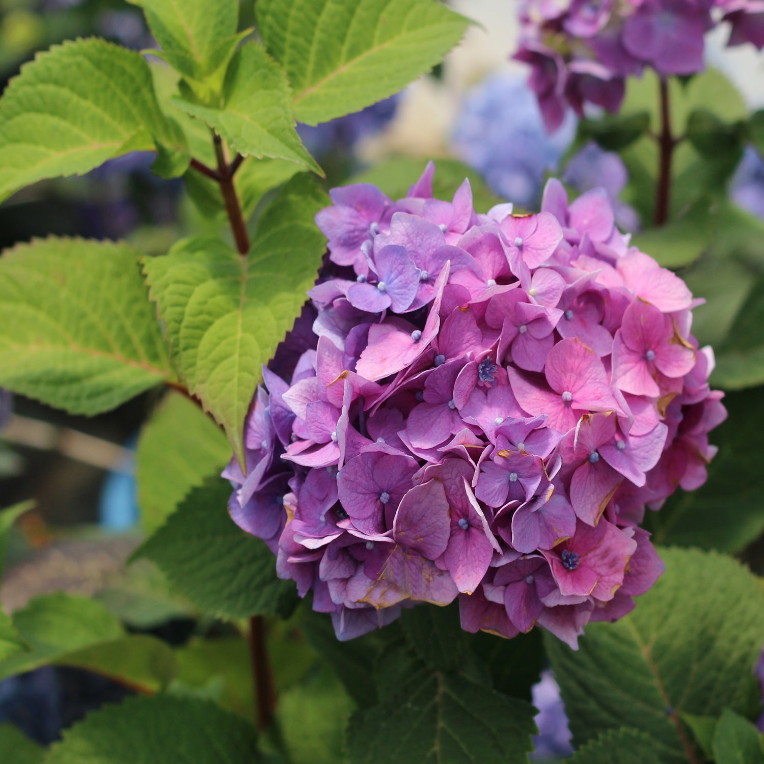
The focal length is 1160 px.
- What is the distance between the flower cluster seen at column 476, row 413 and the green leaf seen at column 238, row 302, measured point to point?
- Estimated: 9 centimetres.
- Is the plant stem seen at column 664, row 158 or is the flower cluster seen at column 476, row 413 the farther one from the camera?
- The plant stem, it's more distant.
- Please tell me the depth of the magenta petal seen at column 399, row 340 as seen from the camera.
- The camera is 33 centimetres from the magenta petal seen at column 399, row 340.
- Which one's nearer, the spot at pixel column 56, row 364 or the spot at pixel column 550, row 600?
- The spot at pixel column 550, row 600.
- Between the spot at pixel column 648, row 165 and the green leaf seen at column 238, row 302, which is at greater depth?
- That's the spot at pixel column 648, row 165.
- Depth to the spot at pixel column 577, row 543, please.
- 33 centimetres, roughly.
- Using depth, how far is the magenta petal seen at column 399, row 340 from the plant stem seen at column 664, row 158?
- 27 centimetres or so.
